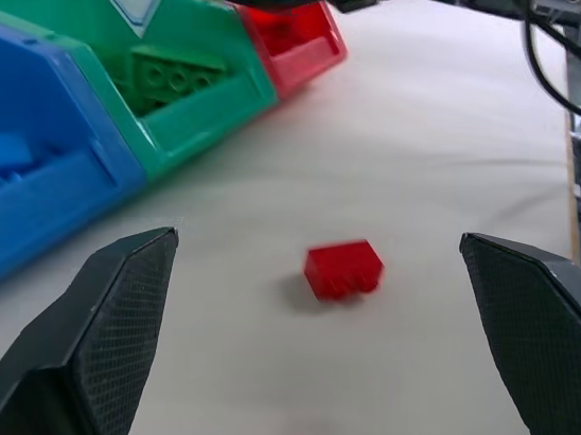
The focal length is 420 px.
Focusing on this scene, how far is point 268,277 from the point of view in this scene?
0.19m

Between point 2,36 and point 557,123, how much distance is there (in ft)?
1.34

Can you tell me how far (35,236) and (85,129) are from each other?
5.5 centimetres

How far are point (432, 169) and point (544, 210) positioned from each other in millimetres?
73

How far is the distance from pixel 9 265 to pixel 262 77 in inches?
7.30

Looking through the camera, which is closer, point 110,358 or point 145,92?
point 110,358

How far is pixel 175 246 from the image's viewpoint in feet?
0.33

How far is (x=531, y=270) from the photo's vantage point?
74 mm

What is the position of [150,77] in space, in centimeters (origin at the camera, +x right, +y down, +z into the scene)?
(-9.2, -9.2, 27.2)

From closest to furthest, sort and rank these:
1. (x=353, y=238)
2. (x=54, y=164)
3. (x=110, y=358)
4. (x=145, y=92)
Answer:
1. (x=110, y=358)
2. (x=54, y=164)
3. (x=353, y=238)
4. (x=145, y=92)

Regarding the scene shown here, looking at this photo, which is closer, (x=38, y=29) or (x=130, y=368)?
(x=130, y=368)

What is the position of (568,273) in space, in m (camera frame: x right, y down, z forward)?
(0.048, 0.010, 0.072)

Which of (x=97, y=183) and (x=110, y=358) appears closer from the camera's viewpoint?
(x=110, y=358)

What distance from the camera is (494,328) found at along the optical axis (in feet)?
0.28

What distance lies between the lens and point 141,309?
0.08 meters

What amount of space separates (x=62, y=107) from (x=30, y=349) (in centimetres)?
15.6

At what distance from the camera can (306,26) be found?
37.3 cm

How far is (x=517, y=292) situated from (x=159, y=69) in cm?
25.2

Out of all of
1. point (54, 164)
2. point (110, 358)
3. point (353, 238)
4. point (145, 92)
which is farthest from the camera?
point (145, 92)

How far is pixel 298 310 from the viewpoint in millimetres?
181

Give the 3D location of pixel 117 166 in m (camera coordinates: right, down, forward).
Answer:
(-0.078, -0.023, 0.187)

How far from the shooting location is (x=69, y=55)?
17.9cm

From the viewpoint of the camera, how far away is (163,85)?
0.27 metres
